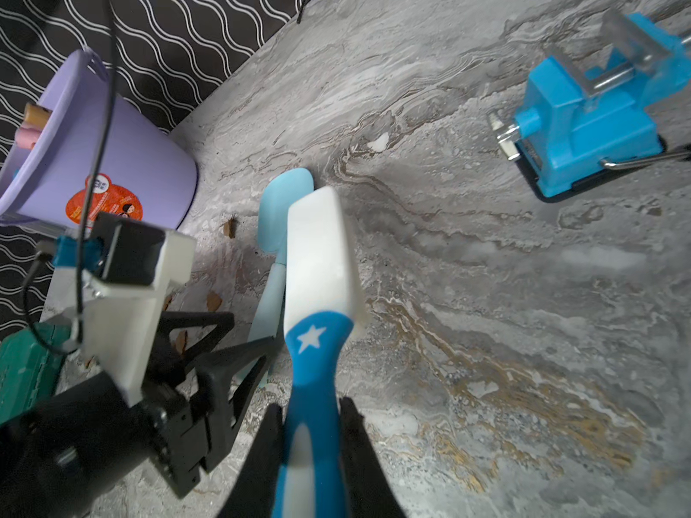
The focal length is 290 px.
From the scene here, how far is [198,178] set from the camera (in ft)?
1.400

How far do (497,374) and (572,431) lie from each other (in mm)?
38

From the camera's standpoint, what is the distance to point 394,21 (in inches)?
12.87

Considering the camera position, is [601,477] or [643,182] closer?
[601,477]

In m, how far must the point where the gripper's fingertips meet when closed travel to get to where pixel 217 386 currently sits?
0.101

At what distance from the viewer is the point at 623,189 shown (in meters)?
0.191

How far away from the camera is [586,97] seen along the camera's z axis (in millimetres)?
152

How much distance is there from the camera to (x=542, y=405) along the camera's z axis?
0.176m

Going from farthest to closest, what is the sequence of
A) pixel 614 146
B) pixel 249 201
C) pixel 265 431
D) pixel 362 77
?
pixel 249 201, pixel 362 77, pixel 614 146, pixel 265 431

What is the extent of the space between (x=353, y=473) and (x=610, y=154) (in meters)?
0.209

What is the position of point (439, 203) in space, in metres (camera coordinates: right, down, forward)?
(0.072, -0.041, 0.239)

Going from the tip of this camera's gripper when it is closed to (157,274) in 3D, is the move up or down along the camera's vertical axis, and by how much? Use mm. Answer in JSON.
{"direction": "up", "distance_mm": 41}

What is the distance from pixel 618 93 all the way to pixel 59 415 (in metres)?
0.332

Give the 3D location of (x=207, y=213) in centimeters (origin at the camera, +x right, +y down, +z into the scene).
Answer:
(-19.7, -6.1, 38.7)

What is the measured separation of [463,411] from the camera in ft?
0.625

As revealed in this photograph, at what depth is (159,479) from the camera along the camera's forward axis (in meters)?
0.282

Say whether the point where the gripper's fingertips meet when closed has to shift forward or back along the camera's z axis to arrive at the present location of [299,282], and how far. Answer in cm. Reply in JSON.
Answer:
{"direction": "forward", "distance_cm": 3.7}

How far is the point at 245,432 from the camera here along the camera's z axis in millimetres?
254

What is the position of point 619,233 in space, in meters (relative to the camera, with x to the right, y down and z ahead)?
(0.153, -0.014, 0.185)

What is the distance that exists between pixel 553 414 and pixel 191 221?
42.8 cm

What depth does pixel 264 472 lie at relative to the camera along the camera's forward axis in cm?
6.2

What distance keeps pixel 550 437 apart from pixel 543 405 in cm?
1.4

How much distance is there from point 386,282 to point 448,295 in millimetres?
47

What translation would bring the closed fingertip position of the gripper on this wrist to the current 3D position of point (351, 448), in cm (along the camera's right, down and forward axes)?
(0.8, -0.4, -1.9)

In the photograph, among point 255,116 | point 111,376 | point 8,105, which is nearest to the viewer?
point 111,376

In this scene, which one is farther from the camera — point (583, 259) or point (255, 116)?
point (255, 116)

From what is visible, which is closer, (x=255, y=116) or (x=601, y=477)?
(x=601, y=477)
